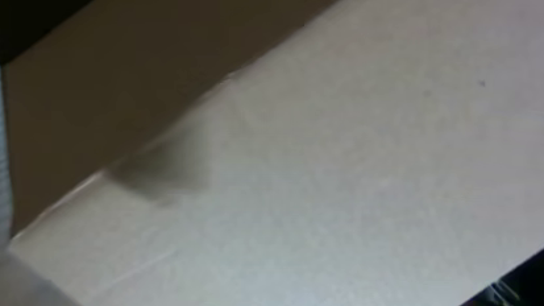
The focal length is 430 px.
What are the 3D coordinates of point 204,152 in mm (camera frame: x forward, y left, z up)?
(102, 16, 0)

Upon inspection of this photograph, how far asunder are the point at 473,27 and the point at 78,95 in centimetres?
10.9

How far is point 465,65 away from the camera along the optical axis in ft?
0.403

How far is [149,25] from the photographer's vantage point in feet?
0.432

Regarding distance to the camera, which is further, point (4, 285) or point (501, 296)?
point (501, 296)

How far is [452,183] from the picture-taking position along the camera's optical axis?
0.142 metres

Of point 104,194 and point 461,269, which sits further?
point 461,269

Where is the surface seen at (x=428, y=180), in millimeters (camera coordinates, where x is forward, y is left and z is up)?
(137, -47, -9)

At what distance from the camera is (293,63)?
102 millimetres

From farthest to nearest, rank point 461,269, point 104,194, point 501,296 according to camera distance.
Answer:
1. point 501,296
2. point 461,269
3. point 104,194

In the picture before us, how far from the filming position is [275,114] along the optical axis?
0.348ft

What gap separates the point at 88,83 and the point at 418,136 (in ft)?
0.317

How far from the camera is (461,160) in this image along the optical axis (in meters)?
0.139

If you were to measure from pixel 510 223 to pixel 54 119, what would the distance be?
6.34 inches

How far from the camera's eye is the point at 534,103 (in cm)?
14.0

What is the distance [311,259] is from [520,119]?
7.7 centimetres

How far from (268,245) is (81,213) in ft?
0.174

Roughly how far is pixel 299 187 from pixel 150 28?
66mm

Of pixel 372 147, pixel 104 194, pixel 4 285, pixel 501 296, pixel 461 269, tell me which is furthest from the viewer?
pixel 501 296

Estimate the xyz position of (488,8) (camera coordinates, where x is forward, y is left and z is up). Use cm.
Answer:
(11.7, -5.4, 3.6)

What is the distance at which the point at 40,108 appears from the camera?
124mm

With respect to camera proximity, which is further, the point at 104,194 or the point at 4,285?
the point at 4,285

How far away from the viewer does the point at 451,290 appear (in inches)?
6.69
